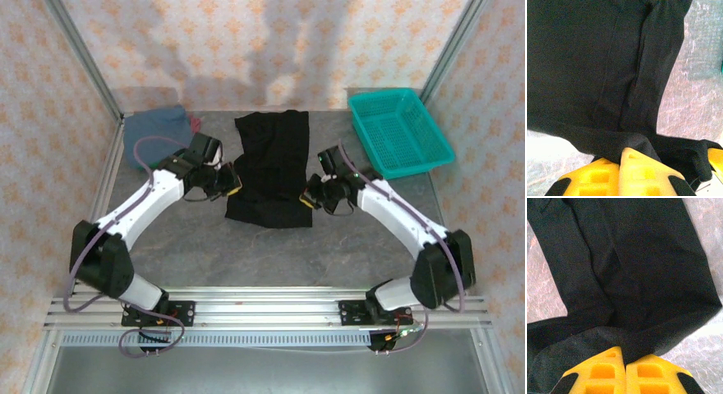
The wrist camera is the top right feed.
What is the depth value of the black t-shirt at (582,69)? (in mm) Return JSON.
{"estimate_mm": 220}
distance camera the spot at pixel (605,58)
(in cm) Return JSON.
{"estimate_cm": 23.9}
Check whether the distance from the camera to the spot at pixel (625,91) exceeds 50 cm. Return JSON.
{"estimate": false}
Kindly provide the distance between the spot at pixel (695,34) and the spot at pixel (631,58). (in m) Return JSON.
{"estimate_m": 0.201}
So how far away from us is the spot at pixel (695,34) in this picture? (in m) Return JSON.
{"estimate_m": 0.376}
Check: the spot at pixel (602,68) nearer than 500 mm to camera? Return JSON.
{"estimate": true}
